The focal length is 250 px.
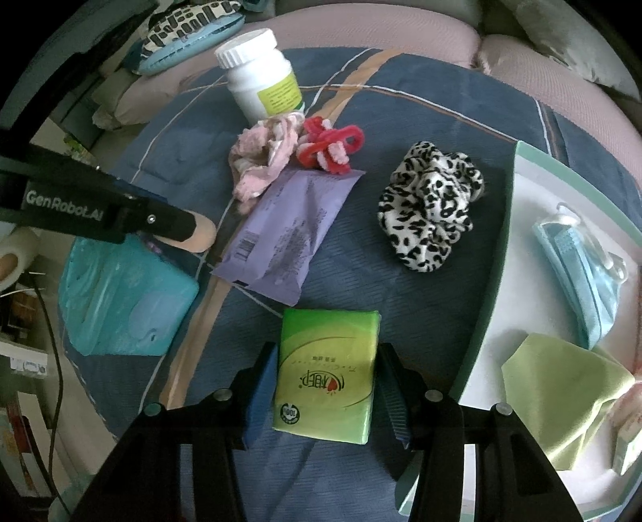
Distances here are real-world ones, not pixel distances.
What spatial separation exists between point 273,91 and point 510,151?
200mm

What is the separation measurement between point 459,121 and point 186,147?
0.911ft

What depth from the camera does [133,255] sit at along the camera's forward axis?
0.347 feet

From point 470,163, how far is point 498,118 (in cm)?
10.5

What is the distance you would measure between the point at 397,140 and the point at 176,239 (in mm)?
169

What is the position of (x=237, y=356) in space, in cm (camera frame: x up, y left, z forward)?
(-4.4, 5.4, 13.9)

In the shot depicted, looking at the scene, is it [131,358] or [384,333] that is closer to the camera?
[384,333]

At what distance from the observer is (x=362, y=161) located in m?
0.159

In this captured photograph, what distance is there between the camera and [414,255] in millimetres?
114

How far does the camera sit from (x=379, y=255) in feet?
0.459

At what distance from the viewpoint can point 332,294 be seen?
0.457 feet

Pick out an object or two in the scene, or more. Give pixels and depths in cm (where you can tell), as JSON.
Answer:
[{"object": "lilac foil pouch", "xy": [289, 237], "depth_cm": 14.5}, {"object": "green-rimmed white tray", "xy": [496, 273]}, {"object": "red-and-pink fuzzy tie", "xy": [329, 147]}, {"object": "leopard-print scrunchie", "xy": [431, 209], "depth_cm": 10.7}, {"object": "blue face mask", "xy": [578, 277]}, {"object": "pale green cloth", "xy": [562, 398]}]

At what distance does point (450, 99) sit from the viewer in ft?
0.534

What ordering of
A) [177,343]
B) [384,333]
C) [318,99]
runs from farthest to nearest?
[318,99] → [177,343] → [384,333]

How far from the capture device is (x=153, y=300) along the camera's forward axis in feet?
0.415

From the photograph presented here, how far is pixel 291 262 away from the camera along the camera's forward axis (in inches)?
5.43

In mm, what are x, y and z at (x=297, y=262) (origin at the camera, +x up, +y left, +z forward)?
(12, 16, 136)

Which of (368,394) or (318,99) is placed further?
(318,99)
